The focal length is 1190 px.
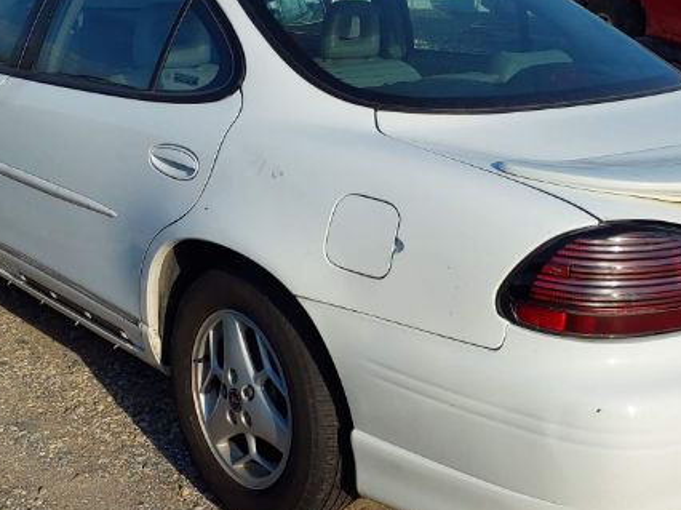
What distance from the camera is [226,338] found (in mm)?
3047

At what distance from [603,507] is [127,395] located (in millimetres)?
1977

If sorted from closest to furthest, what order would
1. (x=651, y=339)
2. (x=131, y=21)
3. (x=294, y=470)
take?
(x=651, y=339), (x=294, y=470), (x=131, y=21)

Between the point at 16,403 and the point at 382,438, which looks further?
the point at 16,403

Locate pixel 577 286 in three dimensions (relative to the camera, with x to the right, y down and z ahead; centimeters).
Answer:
(47, 6, 233)

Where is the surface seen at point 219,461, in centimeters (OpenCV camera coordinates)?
(-32, 55, 318)

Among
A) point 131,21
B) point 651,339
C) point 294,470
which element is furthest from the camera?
point 131,21

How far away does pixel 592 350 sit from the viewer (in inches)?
91.5

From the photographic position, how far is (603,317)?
233cm

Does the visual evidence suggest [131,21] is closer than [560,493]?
No

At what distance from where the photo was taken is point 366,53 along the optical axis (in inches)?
125

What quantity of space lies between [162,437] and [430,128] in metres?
1.42

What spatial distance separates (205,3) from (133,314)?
0.88 meters

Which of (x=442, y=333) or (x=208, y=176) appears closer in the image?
(x=442, y=333)

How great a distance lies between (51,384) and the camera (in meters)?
4.00

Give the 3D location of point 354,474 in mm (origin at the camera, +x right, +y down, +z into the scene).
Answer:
(33, 518, 2814)

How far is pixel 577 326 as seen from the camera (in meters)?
2.33

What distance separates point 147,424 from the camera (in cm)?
372

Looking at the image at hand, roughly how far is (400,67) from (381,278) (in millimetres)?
801

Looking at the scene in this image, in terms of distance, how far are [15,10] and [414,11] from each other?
1.39 m

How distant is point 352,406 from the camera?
105 inches

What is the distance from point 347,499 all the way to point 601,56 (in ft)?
4.90

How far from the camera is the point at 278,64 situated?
3034 mm
